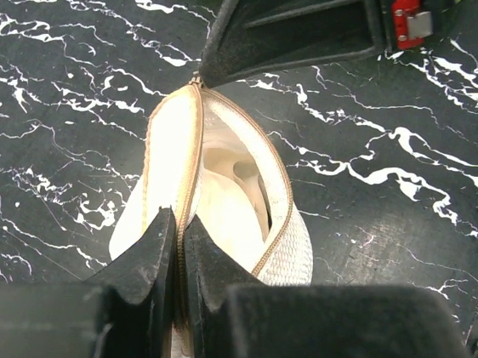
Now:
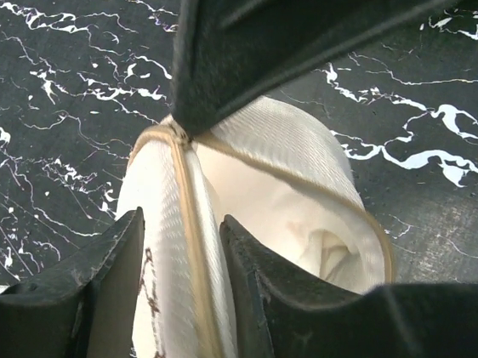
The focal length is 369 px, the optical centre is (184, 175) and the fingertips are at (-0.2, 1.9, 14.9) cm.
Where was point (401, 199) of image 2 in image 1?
[365, 211]
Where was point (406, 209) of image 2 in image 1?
[369, 221]
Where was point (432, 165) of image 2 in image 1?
[391, 181]
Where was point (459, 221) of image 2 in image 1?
[415, 231]
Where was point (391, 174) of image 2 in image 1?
[356, 189]
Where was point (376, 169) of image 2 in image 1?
[343, 184]
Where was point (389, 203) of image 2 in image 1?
[354, 215]
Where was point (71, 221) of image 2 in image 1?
[43, 233]
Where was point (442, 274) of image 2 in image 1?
[402, 279]
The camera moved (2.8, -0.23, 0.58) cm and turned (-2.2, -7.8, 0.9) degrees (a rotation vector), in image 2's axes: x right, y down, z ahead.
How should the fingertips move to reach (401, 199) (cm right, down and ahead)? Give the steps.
In image 1: (365, 211)
Lens distortion: small
With the camera's turn undone = (365, 211) rotated by (2.2, 7.8, -0.9) degrees = (432, 196)
Parallax in x = 432 - 401 = 31 px
Pixels from centre = 432 - 184 = 248 px
Depth = (focal length · move right - pixels from centre · move ahead) / parallax = (369 · 2.8 - 248 · 0.58) / 31 = (1033.2 - 143.84) / 31 = 889.36 / 31 = 28.7 cm
Right of the camera ≈ 17.1 cm
Down from the camera ≈ 1.9 cm
From the fingertips = (right, down, depth) - fingertips = (17.1, 1.9, 28.7) - (-0.2, 1.9, 14.9) = (17.3, 0.0, 13.8) cm
Is that point where the fingertips would close? no
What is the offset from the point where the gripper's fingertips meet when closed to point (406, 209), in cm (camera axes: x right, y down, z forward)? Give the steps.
In image 1: (369, 221)
Lens distortion: small
With the camera's turn undone = (369, 221) rotated by (2.2, 7.8, -0.9) degrees = (437, 206)
Parallax in x = 437 - 406 = 31 px
Pixels from centre = 437 - 184 = 253 px
Depth = (focal length · move right - pixels from centre · move ahead) / parallax = (369 · 2.8 - 253 · 0.58) / 31 = (1033.2 - 146.74) / 31 = 886.46 / 31 = 28.6 cm
Right of the camera ≈ 17.4 cm
Down from the camera ≈ 2.7 cm
From the fingertips = (right, down, depth) - fingertips = (17.4, 2.7, 28.6) - (-0.2, 1.9, 14.9) = (17.6, 0.8, 13.7) cm
Is that point where the fingertips would close? no
